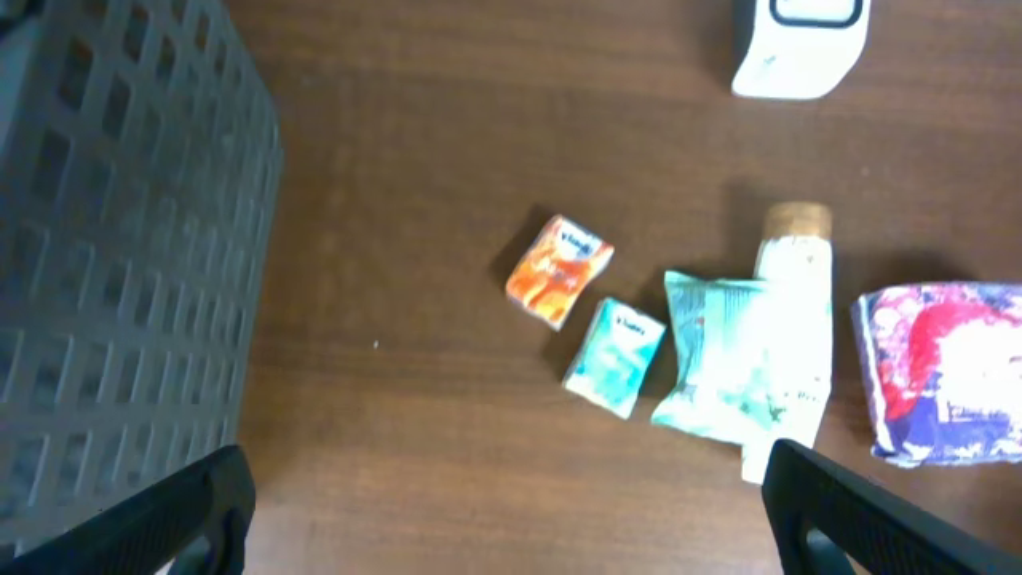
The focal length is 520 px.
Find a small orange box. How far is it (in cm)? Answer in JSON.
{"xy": [558, 267], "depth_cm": 39.7}
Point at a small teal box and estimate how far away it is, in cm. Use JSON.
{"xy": [615, 358], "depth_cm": 38.0}
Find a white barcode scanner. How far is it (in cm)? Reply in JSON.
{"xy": [800, 39], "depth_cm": 40.4}
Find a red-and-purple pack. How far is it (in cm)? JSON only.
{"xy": [944, 368], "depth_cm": 35.5}
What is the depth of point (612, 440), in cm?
39.7
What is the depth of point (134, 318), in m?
0.243
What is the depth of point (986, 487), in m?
0.397
